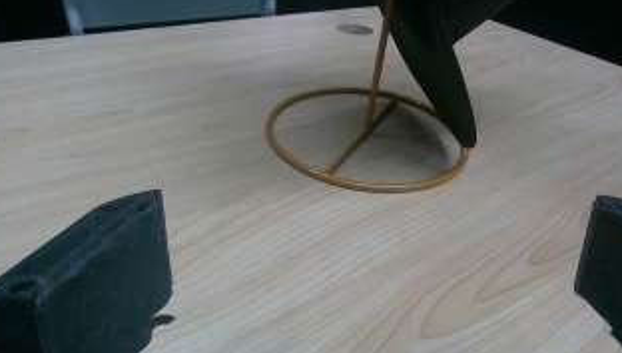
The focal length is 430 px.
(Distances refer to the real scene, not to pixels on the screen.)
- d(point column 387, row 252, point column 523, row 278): 7.5 centimeters.
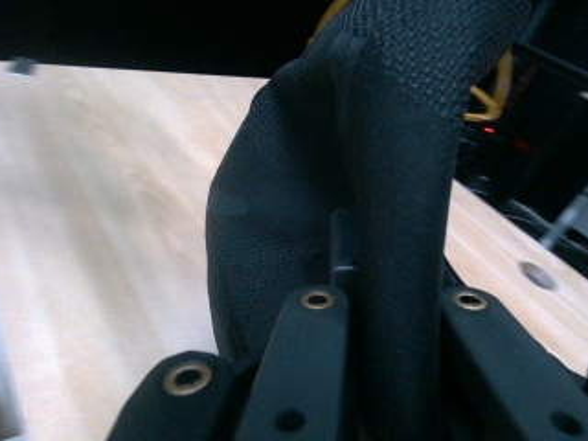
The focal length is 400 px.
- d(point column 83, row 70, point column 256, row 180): 53.8 centimeters.
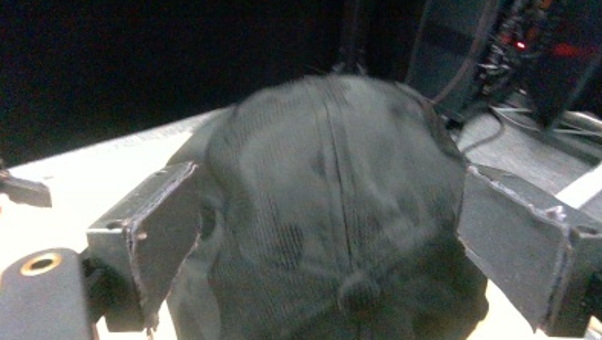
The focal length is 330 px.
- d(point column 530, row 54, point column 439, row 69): 54.5 centimeters.
